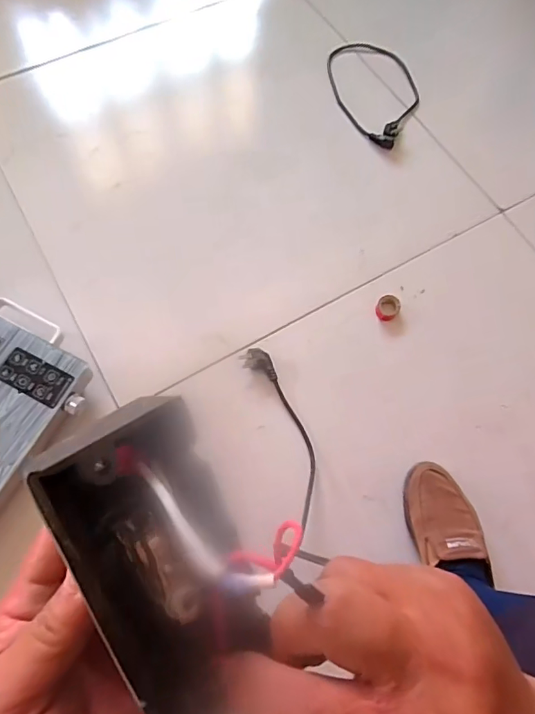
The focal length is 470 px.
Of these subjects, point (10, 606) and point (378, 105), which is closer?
point (10, 606)

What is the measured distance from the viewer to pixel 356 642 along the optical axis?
15.5cm

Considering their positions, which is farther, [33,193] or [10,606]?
[33,193]

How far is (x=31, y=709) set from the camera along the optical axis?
173 mm

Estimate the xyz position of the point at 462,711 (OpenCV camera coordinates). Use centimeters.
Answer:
(6.2, 11.3, 15.1)

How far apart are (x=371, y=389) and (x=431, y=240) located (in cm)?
31.5

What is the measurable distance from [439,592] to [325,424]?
556mm

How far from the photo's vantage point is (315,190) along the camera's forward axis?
91.8 centimetres

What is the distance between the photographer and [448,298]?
2.673ft

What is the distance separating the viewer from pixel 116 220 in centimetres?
98.1

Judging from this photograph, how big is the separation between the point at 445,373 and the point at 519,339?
12.8 centimetres

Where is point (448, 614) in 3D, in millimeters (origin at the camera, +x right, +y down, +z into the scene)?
(66, 94, 172)

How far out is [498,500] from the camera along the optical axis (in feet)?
2.381

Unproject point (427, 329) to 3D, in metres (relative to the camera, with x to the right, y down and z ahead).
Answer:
(0.271, -0.047, 0.796)

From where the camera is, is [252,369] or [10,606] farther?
[252,369]

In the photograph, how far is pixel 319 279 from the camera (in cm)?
81.9

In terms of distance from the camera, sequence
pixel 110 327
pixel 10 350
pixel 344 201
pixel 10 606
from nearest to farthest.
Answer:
pixel 10 606 < pixel 10 350 < pixel 110 327 < pixel 344 201

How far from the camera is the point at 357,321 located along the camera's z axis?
31.45 inches

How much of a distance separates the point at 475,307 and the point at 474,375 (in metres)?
0.120

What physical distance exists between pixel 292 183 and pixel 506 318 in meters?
0.464

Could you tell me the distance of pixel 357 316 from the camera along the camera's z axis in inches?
31.55

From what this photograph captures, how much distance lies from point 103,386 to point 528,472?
2.203ft

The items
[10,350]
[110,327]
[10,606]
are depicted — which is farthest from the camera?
[110,327]
